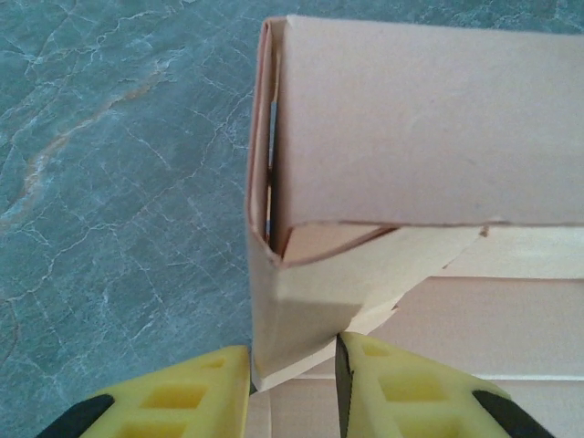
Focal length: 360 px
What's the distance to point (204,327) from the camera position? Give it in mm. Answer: I'd estimate 133 millimeters.
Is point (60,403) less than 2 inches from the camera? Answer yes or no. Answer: no
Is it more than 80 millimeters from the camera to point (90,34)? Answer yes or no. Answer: yes
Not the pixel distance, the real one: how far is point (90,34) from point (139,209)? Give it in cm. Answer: About 10.5 centimeters, straight-line.
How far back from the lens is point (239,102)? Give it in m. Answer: Looks like 0.173 meters.
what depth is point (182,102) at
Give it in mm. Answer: Around 170 millimeters.
